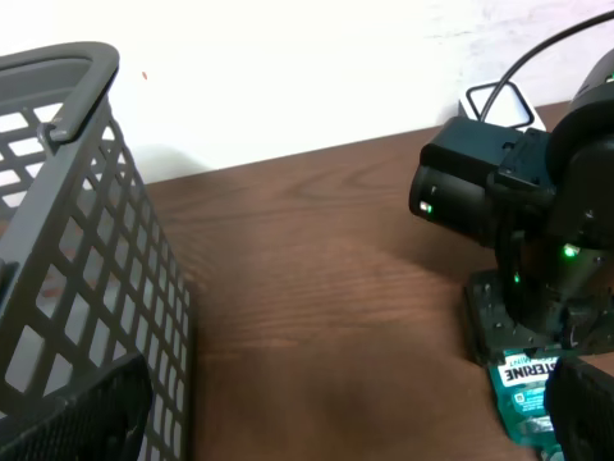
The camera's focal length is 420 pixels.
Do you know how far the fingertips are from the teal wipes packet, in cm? Around 27.7 cm, I'd say.
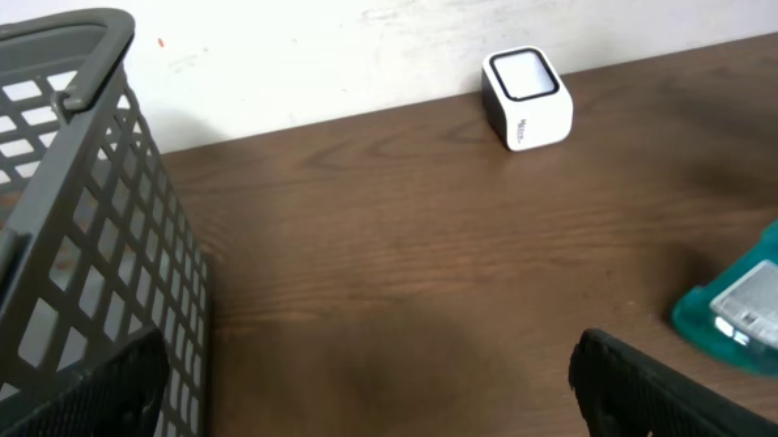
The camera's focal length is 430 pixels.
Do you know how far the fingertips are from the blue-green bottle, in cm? Around 34.1 cm, I'd say.
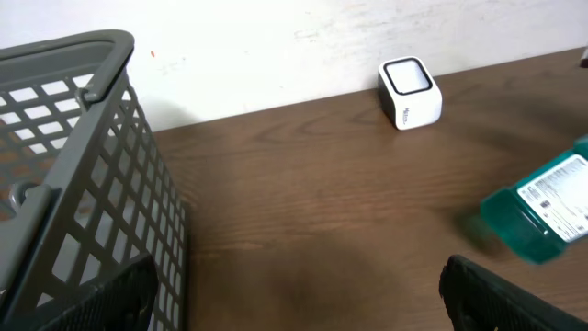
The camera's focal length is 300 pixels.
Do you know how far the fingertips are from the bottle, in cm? Around 29.2 cm, I'd say.
